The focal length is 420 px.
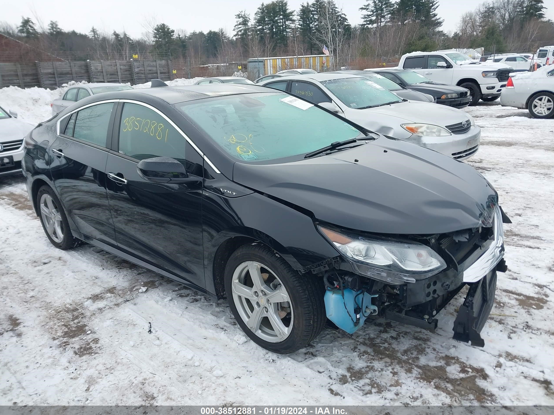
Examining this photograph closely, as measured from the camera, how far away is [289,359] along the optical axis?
2.76 metres

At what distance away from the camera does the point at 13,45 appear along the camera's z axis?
3716 centimetres

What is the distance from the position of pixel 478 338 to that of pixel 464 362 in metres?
0.28

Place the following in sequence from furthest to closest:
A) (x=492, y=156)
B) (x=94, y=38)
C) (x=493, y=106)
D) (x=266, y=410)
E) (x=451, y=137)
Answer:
(x=94, y=38) → (x=493, y=106) → (x=492, y=156) → (x=451, y=137) → (x=266, y=410)

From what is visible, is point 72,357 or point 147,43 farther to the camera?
point 147,43

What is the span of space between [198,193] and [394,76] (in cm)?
1136

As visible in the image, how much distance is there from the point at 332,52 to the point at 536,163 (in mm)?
30778

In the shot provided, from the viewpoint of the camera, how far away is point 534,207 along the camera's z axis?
5177mm

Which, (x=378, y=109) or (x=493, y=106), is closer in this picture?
(x=378, y=109)

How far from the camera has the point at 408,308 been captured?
2.36 metres

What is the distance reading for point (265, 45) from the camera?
1812 inches

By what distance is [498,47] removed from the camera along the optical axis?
41957 mm

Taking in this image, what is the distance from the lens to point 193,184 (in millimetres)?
2933

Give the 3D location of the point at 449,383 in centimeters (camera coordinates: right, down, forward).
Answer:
(102, 104, 246)

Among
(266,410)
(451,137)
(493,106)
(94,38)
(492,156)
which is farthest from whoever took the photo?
(94,38)

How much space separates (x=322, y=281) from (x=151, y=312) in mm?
1624

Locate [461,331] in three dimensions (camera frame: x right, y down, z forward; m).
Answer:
(1.10, 0.74, 2.48)

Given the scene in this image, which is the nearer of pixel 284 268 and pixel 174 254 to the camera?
pixel 284 268

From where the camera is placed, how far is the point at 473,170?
328 centimetres

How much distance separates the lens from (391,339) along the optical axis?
2904 millimetres

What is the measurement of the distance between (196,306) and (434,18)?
57146 millimetres

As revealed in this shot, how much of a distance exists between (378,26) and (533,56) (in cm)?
2207

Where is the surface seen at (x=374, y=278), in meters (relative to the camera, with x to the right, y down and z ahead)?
(0.53, 0.39, 2.26)
